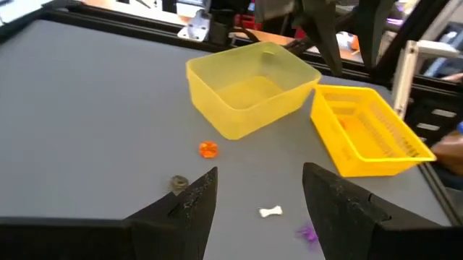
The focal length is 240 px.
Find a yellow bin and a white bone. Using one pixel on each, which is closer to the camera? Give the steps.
Yellow bin: pixel (251, 80), depth ≈ 44.1 cm
White bone: pixel (265, 212), depth ≈ 26.3 cm
Depths: 26.3 < 44.1
Closer: white bone
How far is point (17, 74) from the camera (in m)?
0.355
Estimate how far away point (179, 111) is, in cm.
35.6
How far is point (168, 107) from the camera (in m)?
0.358
